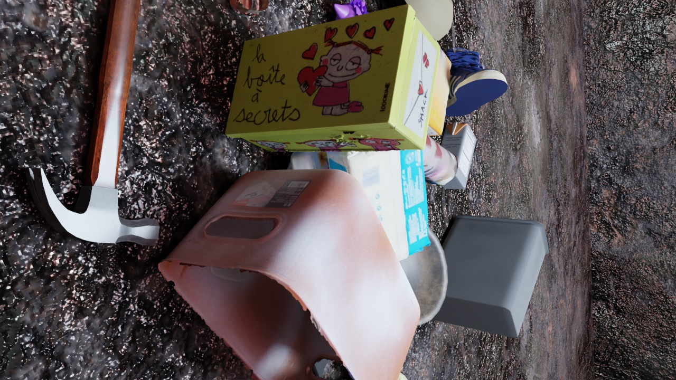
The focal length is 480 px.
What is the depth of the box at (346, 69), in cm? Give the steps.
Edges: (235, 81), (434, 81)
Actual size ≈ 21.3 cm
Apparent size = 434 − 235 = 199 px
Depth = focal length × actual size ÷ apparent size = 480 × 21.3 ÷ 199 = 51.4 cm
